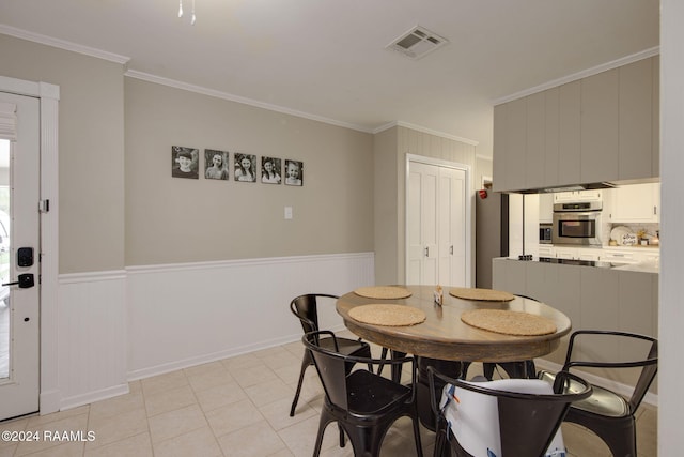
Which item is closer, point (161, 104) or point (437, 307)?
point (437, 307)

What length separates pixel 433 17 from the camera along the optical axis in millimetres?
2023

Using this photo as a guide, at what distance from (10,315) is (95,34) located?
1944 mm

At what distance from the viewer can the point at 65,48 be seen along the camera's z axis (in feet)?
7.48

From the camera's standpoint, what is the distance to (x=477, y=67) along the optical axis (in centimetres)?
264

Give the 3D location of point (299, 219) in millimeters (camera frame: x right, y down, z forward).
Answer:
(-475, -96, 3676)

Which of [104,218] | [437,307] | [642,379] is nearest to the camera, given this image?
[642,379]

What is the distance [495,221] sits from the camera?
14.9 feet

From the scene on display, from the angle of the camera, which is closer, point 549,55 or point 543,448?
point 543,448

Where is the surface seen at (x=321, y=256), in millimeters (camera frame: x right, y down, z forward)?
(-245, 326, 3838)

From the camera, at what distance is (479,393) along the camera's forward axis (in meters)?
1.13

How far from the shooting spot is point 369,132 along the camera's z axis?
14.0ft

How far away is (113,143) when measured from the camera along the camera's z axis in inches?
96.3

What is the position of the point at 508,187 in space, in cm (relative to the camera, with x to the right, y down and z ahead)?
(165, -40, 324)

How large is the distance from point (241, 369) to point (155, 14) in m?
2.73

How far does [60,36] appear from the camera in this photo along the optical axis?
7.23 ft

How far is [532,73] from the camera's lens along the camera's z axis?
2.72 meters

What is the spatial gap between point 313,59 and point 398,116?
1522 millimetres

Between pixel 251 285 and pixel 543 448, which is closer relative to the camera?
pixel 543 448

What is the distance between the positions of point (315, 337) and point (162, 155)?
6.89 feet

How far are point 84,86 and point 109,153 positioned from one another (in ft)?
1.59

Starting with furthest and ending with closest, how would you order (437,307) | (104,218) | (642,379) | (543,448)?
(104,218) → (437,307) → (642,379) → (543,448)

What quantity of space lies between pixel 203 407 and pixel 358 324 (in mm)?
1460
